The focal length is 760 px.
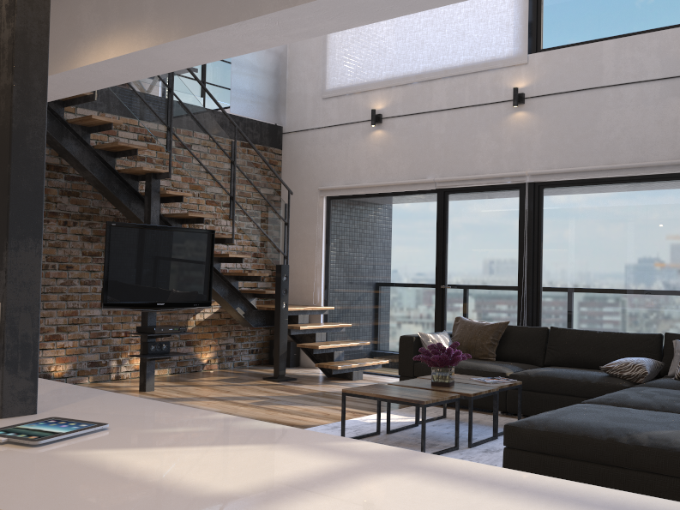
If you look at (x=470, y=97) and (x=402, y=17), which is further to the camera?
(x=402, y=17)

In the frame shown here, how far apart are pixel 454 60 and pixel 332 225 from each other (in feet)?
7.75

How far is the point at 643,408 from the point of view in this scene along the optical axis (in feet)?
14.9

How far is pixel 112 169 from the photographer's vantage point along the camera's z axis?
6976mm

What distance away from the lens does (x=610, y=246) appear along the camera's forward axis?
22.8 feet

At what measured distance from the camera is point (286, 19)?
11.0ft

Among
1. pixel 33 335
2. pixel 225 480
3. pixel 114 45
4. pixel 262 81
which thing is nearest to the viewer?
pixel 225 480

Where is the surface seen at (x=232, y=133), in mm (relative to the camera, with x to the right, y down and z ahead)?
(-1245, -1415, 8832)

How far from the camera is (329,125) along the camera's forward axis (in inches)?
354

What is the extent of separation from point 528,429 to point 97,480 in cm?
291

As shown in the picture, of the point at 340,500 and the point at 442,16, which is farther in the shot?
the point at 442,16

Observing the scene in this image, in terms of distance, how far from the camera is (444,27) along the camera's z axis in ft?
26.4

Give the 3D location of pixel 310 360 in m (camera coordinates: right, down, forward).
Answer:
(-0.35, 1.26, 9.05)

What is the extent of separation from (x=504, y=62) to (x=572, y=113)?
92 cm

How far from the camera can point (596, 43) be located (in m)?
7.01

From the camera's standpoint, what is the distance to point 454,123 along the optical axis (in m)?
7.93

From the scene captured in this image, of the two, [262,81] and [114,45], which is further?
[262,81]

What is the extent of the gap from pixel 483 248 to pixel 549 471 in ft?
13.6

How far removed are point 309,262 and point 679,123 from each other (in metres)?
4.36

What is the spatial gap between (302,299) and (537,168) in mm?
3291

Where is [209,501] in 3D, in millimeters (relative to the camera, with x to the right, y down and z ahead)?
(-219, 413, 1273)

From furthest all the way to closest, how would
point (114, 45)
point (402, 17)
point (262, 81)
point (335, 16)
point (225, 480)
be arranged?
point (262, 81) > point (402, 17) > point (114, 45) > point (335, 16) > point (225, 480)

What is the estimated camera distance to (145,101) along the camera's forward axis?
6.69 meters
